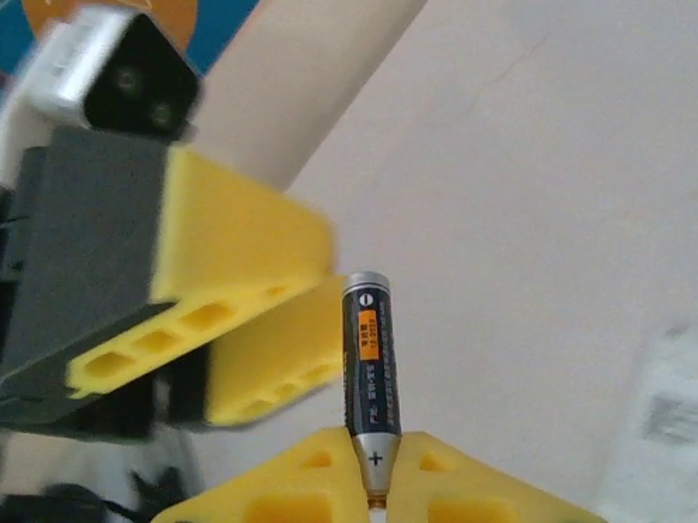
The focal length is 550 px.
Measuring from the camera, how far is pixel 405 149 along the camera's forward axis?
1.656 ft

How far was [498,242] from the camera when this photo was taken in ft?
1.239

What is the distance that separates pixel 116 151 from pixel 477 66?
430 millimetres

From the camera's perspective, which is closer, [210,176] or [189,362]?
[210,176]

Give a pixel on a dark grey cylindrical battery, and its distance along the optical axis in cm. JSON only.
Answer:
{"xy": [370, 354], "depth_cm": 9.7}

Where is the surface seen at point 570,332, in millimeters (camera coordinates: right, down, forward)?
(126, 40, 309)

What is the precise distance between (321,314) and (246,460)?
34.3cm

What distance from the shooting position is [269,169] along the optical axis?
2.207 ft

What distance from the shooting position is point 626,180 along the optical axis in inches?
12.86

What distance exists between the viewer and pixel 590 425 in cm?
27.8

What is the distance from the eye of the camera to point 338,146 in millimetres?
596

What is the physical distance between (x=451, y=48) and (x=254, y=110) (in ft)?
0.766

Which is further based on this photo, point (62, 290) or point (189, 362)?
point (189, 362)

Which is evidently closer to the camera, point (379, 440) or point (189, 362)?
point (379, 440)

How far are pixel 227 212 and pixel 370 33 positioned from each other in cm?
60.1

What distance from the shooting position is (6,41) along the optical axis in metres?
0.513

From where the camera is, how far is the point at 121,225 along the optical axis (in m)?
0.108

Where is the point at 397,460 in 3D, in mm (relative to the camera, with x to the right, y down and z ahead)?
(7, 29, 79)
